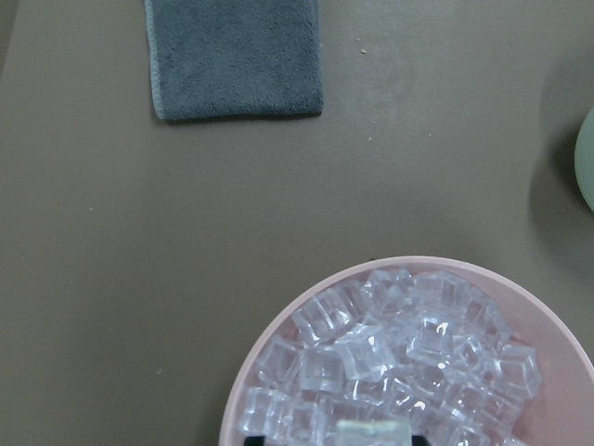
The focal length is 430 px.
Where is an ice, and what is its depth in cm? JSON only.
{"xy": [364, 350], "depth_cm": 23.5}
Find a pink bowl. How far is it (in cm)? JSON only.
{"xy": [555, 418], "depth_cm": 24.0}
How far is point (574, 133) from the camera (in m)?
0.332
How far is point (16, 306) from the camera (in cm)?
29.7
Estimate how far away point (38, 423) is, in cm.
29.1
